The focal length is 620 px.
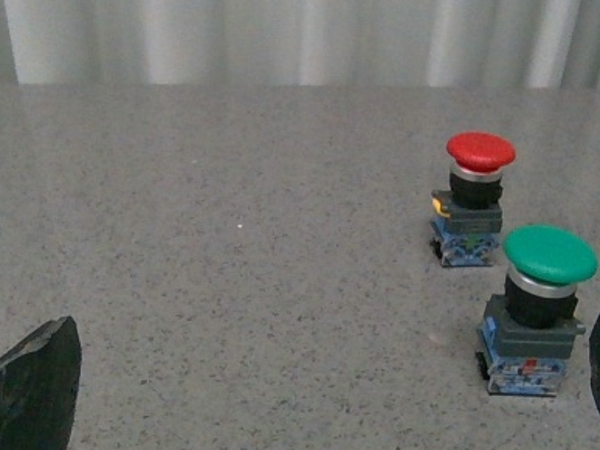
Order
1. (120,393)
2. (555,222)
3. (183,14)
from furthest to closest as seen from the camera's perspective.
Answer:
(183,14), (555,222), (120,393)

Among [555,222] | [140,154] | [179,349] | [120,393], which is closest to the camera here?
[120,393]

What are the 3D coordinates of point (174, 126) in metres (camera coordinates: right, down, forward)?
(-0.114, -0.089, 0.552)

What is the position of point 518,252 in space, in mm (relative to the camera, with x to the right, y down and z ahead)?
(94, 11, 272)

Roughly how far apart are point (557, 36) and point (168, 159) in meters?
0.433

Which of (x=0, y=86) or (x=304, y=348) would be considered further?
(x=0, y=86)

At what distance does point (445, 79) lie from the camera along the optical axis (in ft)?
2.179

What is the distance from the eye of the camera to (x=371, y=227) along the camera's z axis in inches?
16.48

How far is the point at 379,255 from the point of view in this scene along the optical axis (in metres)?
0.392

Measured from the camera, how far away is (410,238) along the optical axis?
40.9cm

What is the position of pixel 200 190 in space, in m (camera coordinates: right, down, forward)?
(-0.073, -0.026, 0.453)

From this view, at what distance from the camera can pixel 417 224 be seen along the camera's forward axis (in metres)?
0.425

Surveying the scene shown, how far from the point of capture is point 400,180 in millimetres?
478

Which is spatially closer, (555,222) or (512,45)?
(555,222)

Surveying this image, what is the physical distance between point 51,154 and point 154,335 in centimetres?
24.6

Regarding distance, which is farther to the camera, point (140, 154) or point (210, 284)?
point (140, 154)

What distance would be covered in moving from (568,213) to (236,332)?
26.3cm

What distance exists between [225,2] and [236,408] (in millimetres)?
471

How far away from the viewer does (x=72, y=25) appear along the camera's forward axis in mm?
625

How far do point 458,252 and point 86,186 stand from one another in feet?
0.877

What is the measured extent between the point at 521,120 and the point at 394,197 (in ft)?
0.712

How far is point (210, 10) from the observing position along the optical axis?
2.057 ft

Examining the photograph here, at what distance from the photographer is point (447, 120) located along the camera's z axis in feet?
1.940
